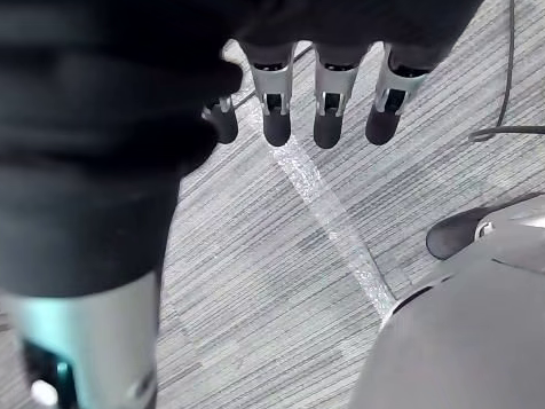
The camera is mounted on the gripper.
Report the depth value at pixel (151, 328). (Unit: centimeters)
8 cm
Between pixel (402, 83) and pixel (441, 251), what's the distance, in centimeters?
49 cm
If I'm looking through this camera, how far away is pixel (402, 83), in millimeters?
132 mm
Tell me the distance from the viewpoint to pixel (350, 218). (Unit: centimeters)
62 cm
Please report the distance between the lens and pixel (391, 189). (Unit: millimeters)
595 mm
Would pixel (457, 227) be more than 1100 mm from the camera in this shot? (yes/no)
no
